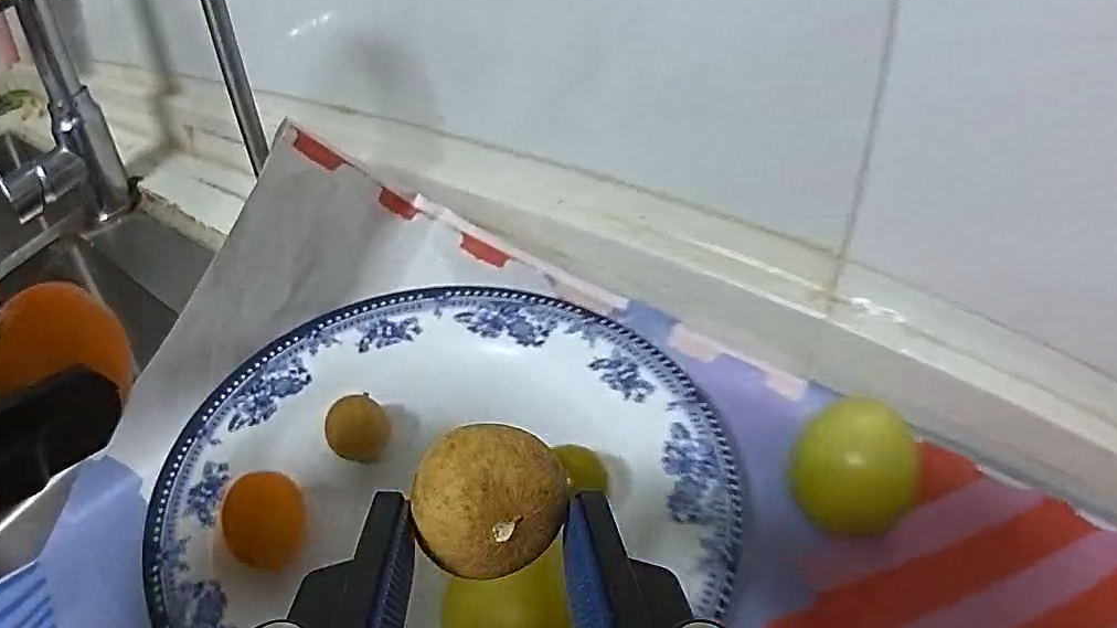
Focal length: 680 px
> Which is farther from the spot the photo was taken from, the big yellow-green fruit at (854, 457) or the brownish round fruit at (487, 492)?
The big yellow-green fruit.
> Can you tell whether the brownish round fruit at (487, 492) is broader than 5 centimeters? Answer yes or no.
No.
